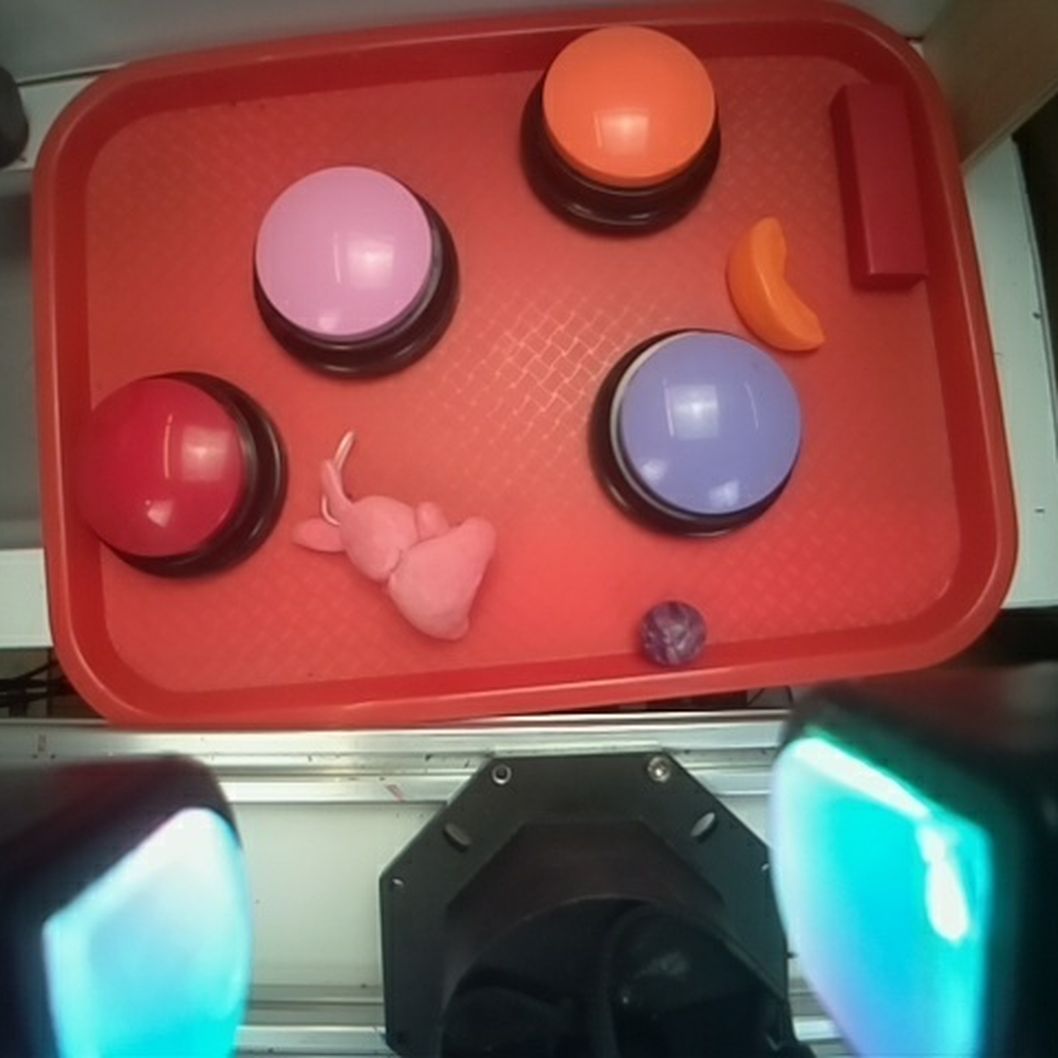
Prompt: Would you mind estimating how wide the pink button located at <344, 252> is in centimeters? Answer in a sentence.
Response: To fit around the pink button located at <344, 252>, the fingers should spread 6.9cm.

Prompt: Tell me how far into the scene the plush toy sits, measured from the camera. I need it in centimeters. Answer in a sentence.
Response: Looking through the camera, the plush toy is about 27.7cm away.

